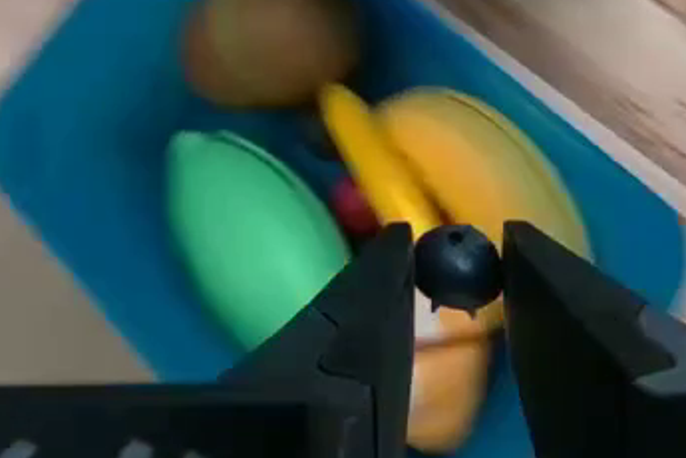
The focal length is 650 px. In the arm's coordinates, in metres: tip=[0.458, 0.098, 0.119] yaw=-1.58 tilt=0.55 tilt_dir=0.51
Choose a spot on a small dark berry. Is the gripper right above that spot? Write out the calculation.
Small dark berry: pixel (456, 263)
Spot straight below the gripper: (467, 248)
Error right in the picture ≈ 0.001 m
Error up in the picture ≈ -0.002 m
Picture right, in the arm's axes = (cos(yaw), sin(yaw)) = (cos(-1.58), sin(-1.58)) = (-0.009, -1.000)
Picture up, in the arm's axes = (-sin(yaw), cos(yaw)) = (1.000, -0.009)
Move = error right × picture right + error up × picture up = 0.001 × (-0.009, -1.000) + (-0.002) × (1.000, -0.009) = (-0.002, -0.001) m
Goal = tip + move = (0.458, 0.098) + (-0.002, -0.001) = (0.456, 0.097) m
Distance to move = √((-0.002)² + (-0.001)²) = 0.002 m
Lined up (within 0.02 m)? 0.002 < 0.02, so yes
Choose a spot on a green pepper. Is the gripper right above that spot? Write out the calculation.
Green pepper: pixel (245, 241)
Spot straight below the gripper: (467, 248)
Error right in the picture ≈ -0.084 m
Error up in the picture ≈ -0.004 m
Picture right, in the arm's axes = (cos(yaw), sin(yaw)) = (cos(-1.58), sin(-1.58)) = (-0.009, -1.000)
Picture up, in the arm's axes = (-sin(yaw), cos(yaw)) = (1.000, -0.009)
Move = error right × picture right + error up × picture up = -0.084 × (-0.009, -1.000) + (-0.004) × (1.000, -0.009) = (-0.003, 0.084) m
Goal = tip + move = (0.458, 0.098) + (-0.003, 0.084) = (0.455, 0.182) m
Distance to move = √((-0.003)² + 0.084²) = 0.084 m
Lined up (within 0.02 m)? 0.084 ≥ 0.02, so no
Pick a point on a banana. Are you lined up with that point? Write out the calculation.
Banana: pixel (390, 186)
Spot straight below the gripper: (467, 248)
Error right in the picture ≈ -0.040 m
Error up in the picture ≈ 0.014 m
Picture right, in the arm's axes = (cos(yaw), sin(yaw)) = (cos(-1.58), sin(-1.58)) = (-0.009, -1.000)
Picture up, in the arm's axes = (-sin(yaw), cos(yaw)) = (1.000, -0.009)
Move = error right × picture right + error up × picture up = -0.040 × (-0.009, -1.000) + 0.014 × (1.000, -0.009) = (0.014, 0.040) m
Goal = tip + move = (0.458, 0.098) + (0.014, 0.040) = (0.472, 0.138) m
Distance to move = √(0.014² + 0.040²) = 0.042 m
Lined up (within 0.02 m)? 0.042 ≥ 0.02, so no
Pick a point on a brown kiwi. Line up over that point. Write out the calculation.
Brown kiwi: pixel (269, 32)
Spot straight below the gripper: (467, 248)
Error right in the picture ≈ -0.076 m
Error up in the picture ≈ 0.061 m
Picture right, in the arm's axes = (cos(yaw), sin(yaw)) = (cos(-1.58), sin(-1.58)) = (-0.009, -1.000)
Picture up, in the arm's axes = (-sin(yaw), cos(yaw)) = (1.000, -0.009)
Move = error right × picture right + error up × picture up = -0.076 × (-0.009, -1.000) + 0.061 × (1.000, -0.009) = (0.062, 0.075) m
Goal = tip + move = (0.458, 0.098) + (0.062, 0.075) = (0.520, 0.173) m
Distance to move = √(0.062² + 0.075²) = 0.097 m
Lined up to begin with (within 0.02 m)? 0.097 ≥ 0.02, so no
